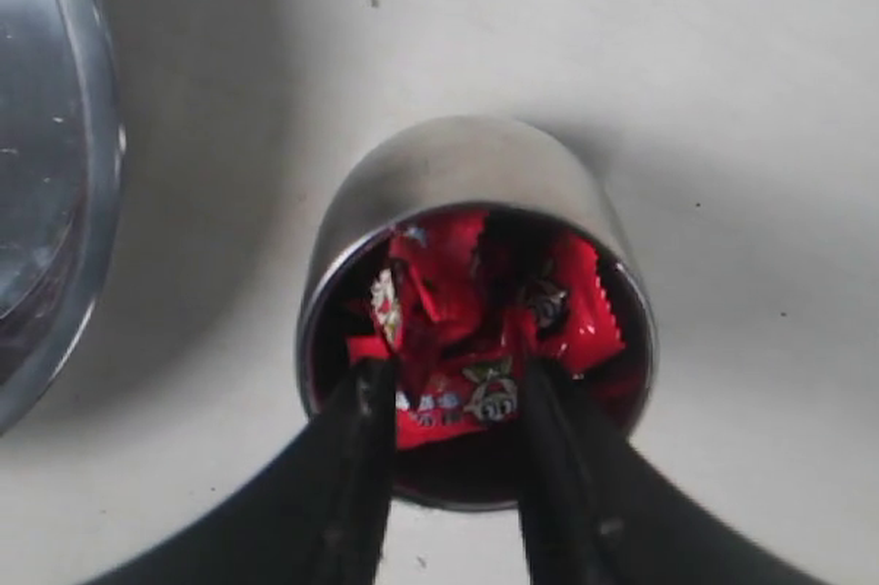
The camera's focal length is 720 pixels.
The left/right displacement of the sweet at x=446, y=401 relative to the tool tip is 0.003 m left.
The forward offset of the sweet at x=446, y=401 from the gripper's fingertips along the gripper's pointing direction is 0.018 m.
